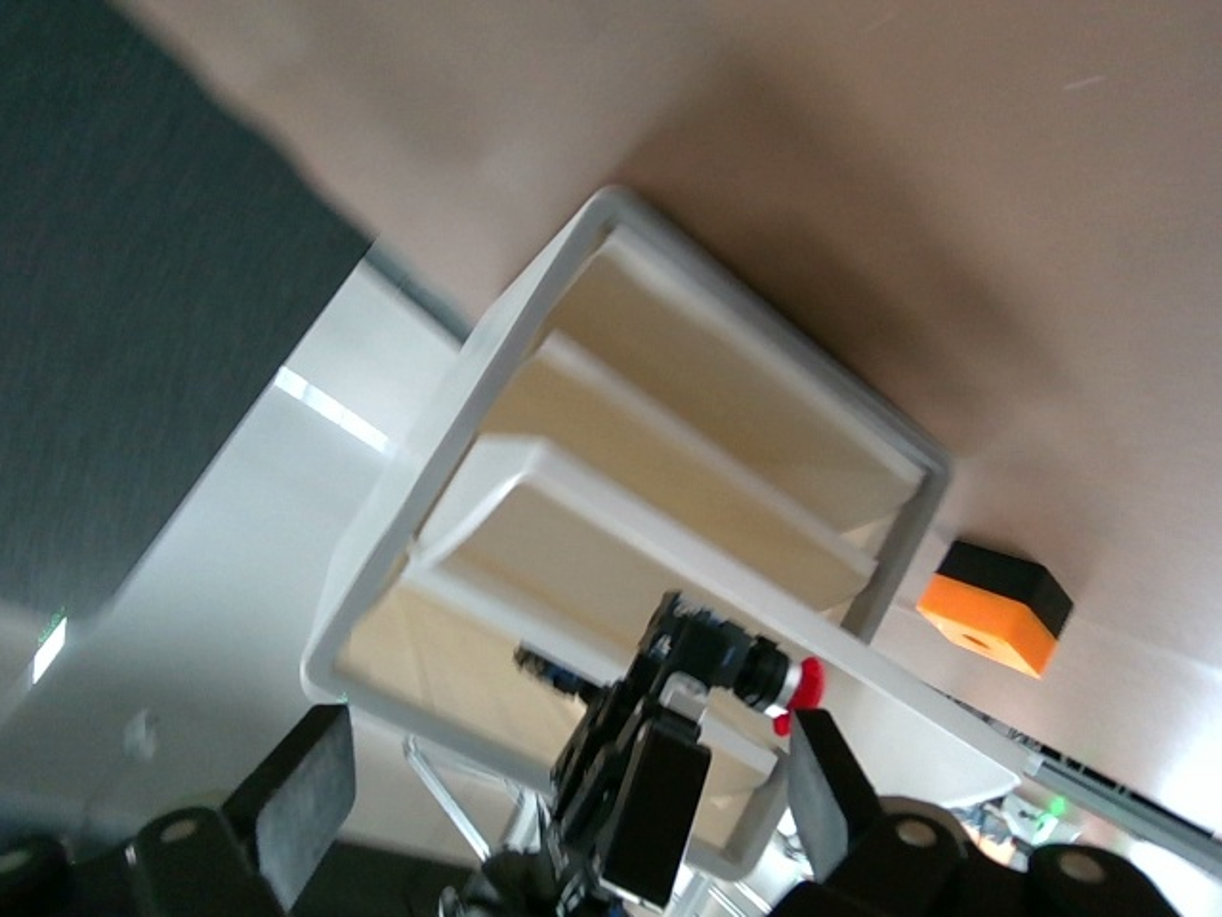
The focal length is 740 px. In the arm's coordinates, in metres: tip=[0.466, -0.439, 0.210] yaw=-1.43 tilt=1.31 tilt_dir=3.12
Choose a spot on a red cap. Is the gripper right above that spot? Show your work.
Red cap: pixel (812, 686)
Going straight down, the gripper lands at: (972, 27)
Error right in the image ≈ 0.083 m, ignoring height (the point only appears left of the landing spot because of the viewpoint)
Error up in the image ≈ -0.168 m
Image right, in the arm's axes = (cos(yaw), sin(yaw)) = (cos(-1.43), sin(-1.43)) = (0.140, -0.990)
Image up, in the arm's axes = (-sin(yaw), cos(yaw)) = (0.990, 0.140)
Move = error right × image right + error up × image up = 0.083 × (0.140, -0.990) + (-0.168) × (0.990, 0.140) = (-0.155, -0.106) m
Target = tip + move = (0.466, -0.439) + (-0.155, -0.106) = (0.311, -0.545) m
Distance to move = √((-0.155)² + (-0.106)²) = 0.188 m
Lined up (within 0.02 m)? 0.188 ≥ 0.02, so no
